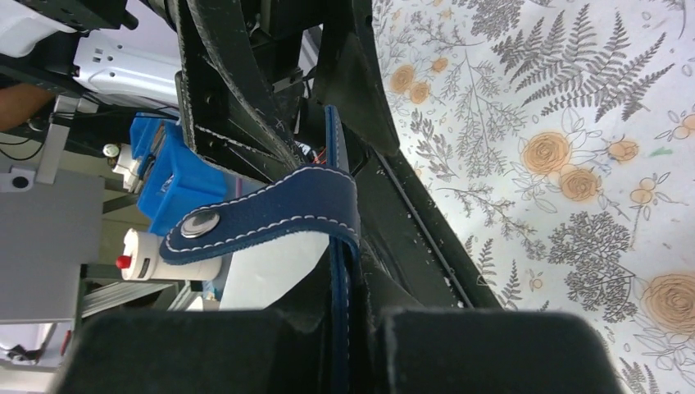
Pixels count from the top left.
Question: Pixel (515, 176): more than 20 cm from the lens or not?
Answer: Yes

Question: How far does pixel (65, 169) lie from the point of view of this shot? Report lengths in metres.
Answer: 2.316 m

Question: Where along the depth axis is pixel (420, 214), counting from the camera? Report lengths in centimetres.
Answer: 40.7 cm

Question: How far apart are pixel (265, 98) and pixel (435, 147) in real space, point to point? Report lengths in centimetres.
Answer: 28.3 cm

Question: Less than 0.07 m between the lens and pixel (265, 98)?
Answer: No

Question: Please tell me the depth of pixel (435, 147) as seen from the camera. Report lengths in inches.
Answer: 16.0 in

